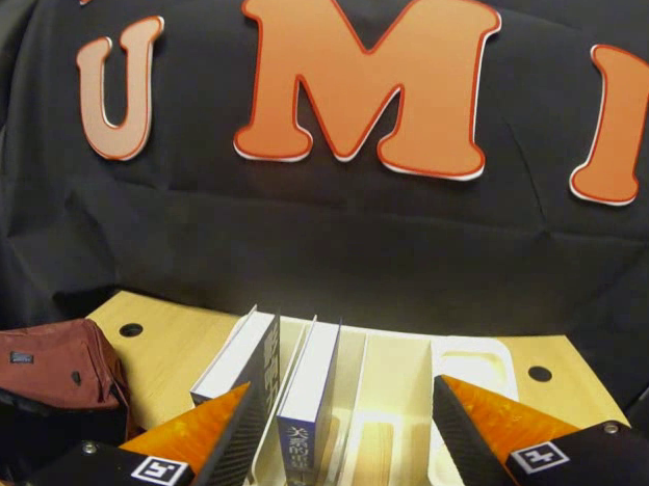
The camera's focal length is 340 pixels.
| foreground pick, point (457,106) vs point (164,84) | Point (457,106). |
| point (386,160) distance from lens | 44 cm. |
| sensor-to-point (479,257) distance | 51 cm. |
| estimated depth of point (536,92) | 34 cm. |
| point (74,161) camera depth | 56 cm. |
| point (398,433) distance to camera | 41 cm. |
